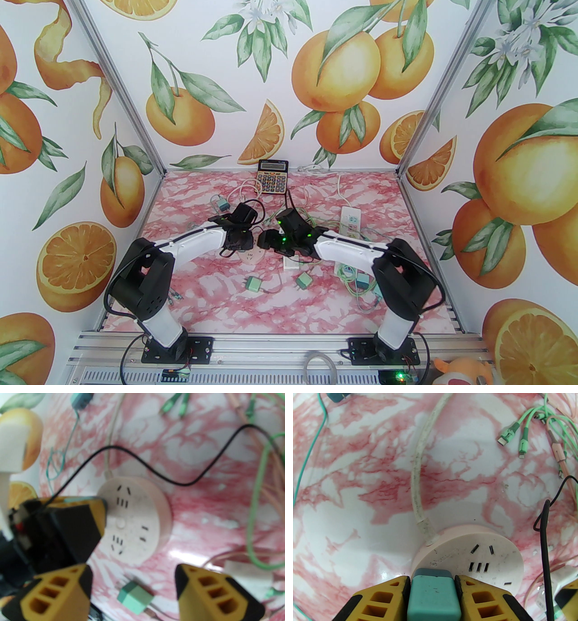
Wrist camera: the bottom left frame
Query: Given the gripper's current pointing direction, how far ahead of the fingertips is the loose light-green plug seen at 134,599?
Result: The approach depth from the fingertips to the loose light-green plug seen at 134,599 is about 0.031 m.
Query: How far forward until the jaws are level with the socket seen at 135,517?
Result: Along where the gripper points, the separation between its tips and the socket seen at 135,517 is 0.067 m.
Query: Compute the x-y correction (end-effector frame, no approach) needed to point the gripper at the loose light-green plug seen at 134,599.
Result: For a straight-on approach to the loose light-green plug seen at 134,599, shift the end effector 0.001 m left and 0.112 m down.
